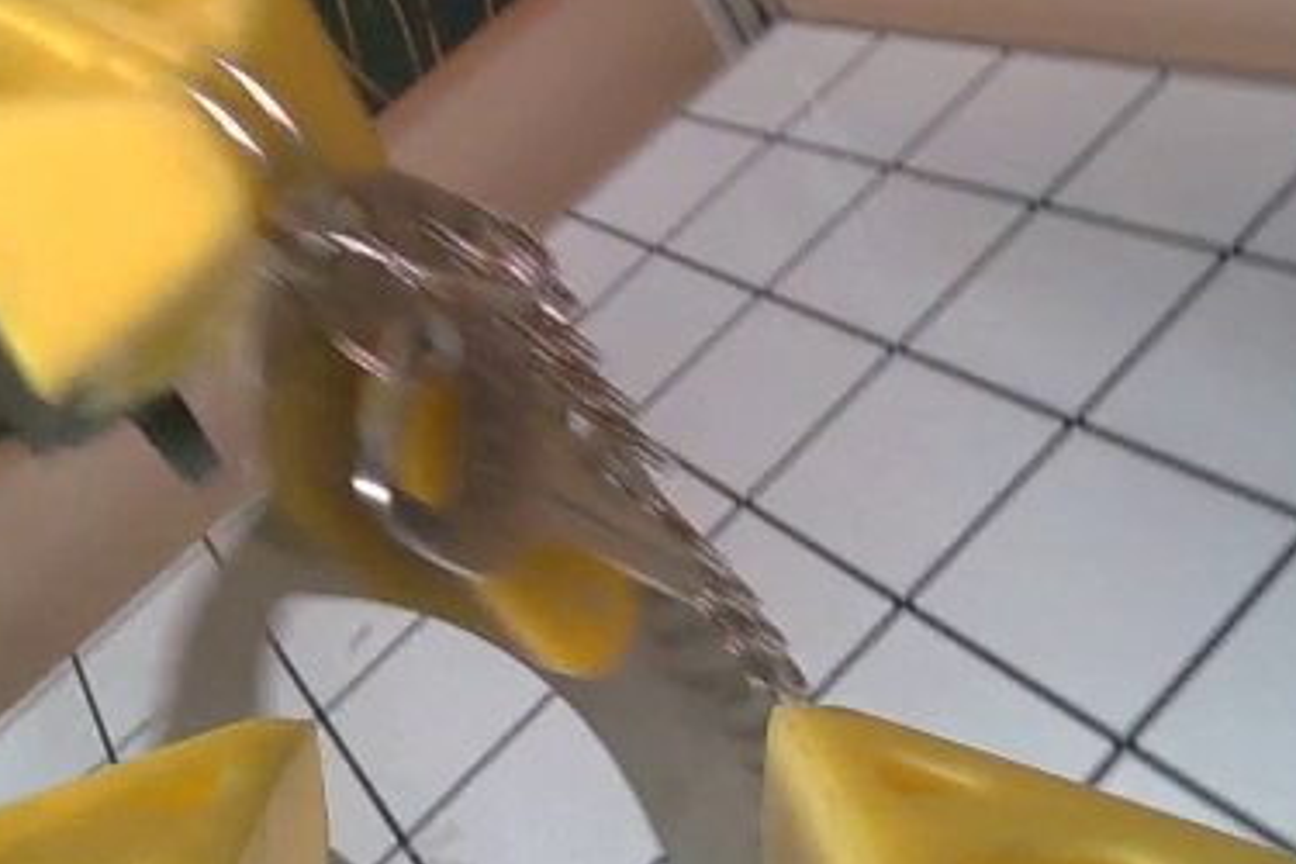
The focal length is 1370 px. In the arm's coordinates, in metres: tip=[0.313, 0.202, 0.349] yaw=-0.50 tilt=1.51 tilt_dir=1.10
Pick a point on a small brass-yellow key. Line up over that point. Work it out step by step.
Small brass-yellow key: at (416, 454)
Where the gripper would land: below the image
Error right in the image ≈ -0.014 m
Error up in the image ≈ 0.049 m
Image right, in the arm's axes = (cos(yaw), sin(yaw)) = (cos(-0.50), sin(-0.50)) = (0.878, -0.479)
Image up, in the arm's axes = (-sin(yaw), cos(yaw)) = (0.479, 0.878)
Move = error right × image right + error up × image up = -0.014 × (0.878, -0.479) + 0.049 × (0.479, 0.878) = (0.011, 0.050) m
Goal = tip + move = (0.313, 0.202) + (0.011, 0.050) = (0.324, 0.252) m
Length of the move = √(0.011² + 0.050²) = 0.051 m
Lined up already (within 0.02 m)? 0.051 ≥ 0.02, so no
